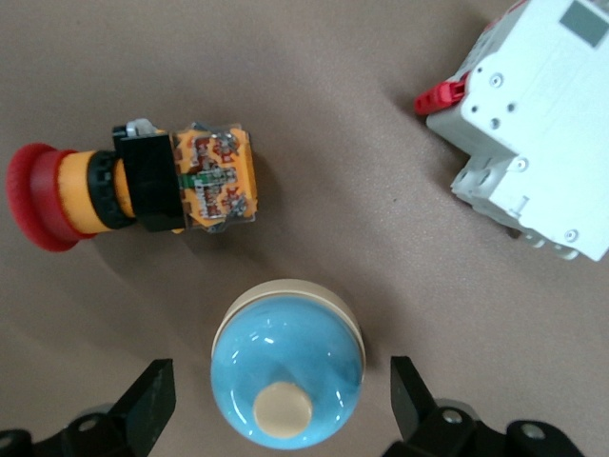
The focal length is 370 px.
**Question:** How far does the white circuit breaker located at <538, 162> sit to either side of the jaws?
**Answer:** right 8.1 cm

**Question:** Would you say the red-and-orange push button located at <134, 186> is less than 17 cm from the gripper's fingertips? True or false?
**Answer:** true

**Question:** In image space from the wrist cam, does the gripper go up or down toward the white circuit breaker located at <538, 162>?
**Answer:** up

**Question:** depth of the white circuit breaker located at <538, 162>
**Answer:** 11.2 cm

